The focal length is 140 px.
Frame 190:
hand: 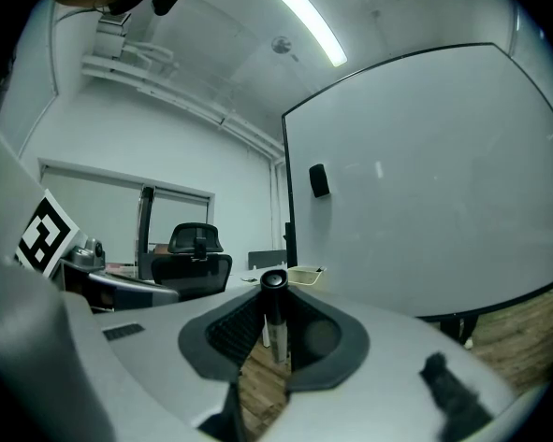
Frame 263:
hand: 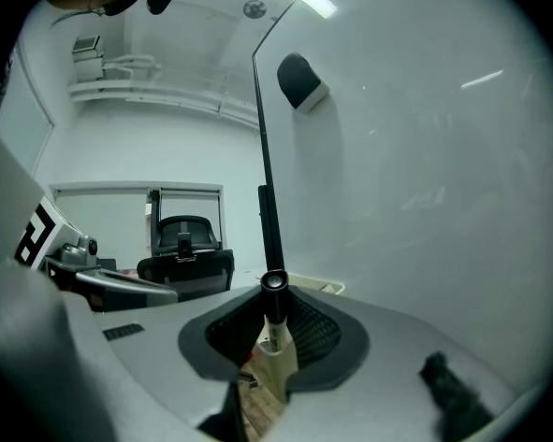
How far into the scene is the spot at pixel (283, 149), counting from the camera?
Approx. 21.9 centimeters
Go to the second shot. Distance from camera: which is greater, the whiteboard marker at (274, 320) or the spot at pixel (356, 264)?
The spot at pixel (356, 264)
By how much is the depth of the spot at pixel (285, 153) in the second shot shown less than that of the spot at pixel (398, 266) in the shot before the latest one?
7.2 centimeters
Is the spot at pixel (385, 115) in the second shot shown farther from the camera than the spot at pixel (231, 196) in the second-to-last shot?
No
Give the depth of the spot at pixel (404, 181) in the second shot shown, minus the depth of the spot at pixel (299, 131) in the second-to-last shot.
-45.7 centimeters
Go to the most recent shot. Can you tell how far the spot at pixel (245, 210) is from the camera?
Approx. 179.8 centimeters
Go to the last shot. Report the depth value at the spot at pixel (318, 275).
Approx. 17.4 centimeters
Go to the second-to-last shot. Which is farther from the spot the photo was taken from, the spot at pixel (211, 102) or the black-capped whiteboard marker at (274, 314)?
The spot at pixel (211, 102)
